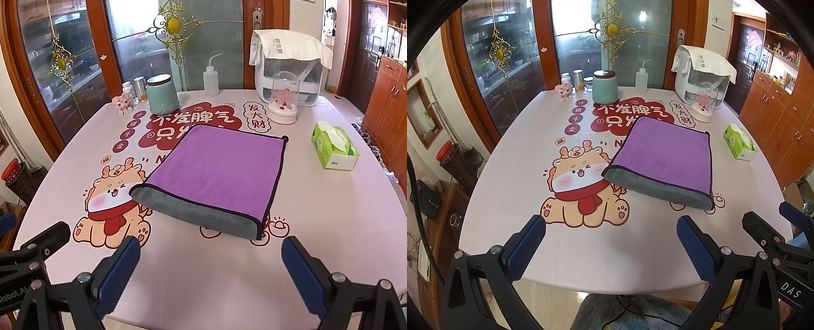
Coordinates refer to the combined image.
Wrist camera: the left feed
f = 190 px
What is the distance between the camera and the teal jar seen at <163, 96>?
64.0 centimeters
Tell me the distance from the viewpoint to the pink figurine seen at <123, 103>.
73.5 centimeters
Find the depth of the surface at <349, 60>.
206.7 centimeters
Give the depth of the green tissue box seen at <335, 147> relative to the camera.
39.5 centimeters
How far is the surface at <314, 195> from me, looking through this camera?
37.8 centimeters
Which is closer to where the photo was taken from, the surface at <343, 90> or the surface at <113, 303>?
the surface at <113, 303>
